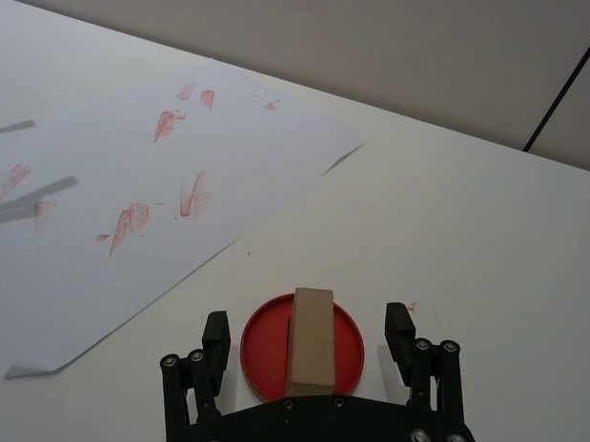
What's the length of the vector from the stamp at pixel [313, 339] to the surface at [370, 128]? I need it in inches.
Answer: 10in
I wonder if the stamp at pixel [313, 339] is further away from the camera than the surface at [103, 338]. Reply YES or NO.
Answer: NO
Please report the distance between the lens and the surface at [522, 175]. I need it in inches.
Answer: 13in
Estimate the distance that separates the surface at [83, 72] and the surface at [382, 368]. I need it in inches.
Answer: 15in
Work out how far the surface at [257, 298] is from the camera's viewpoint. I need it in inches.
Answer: 9in
